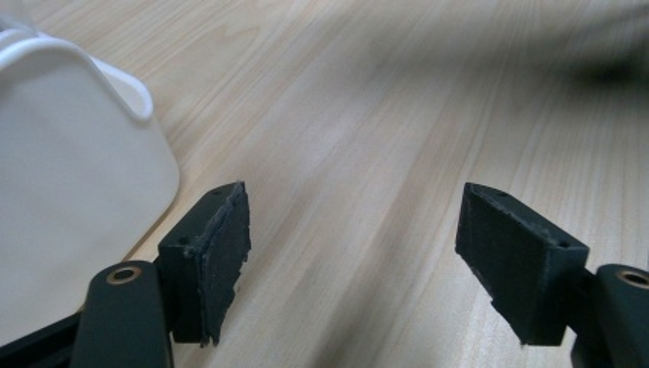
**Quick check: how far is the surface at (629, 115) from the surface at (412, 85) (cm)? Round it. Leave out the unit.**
12

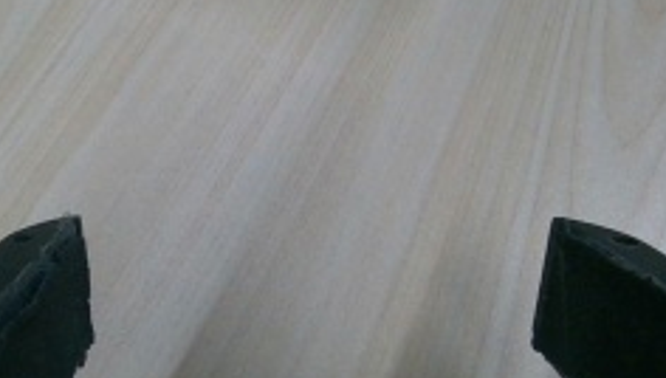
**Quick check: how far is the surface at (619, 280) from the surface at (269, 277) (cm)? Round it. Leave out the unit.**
7

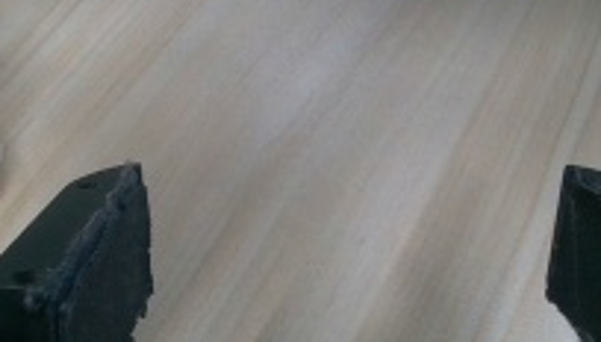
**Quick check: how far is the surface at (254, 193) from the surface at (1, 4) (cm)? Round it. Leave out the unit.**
10

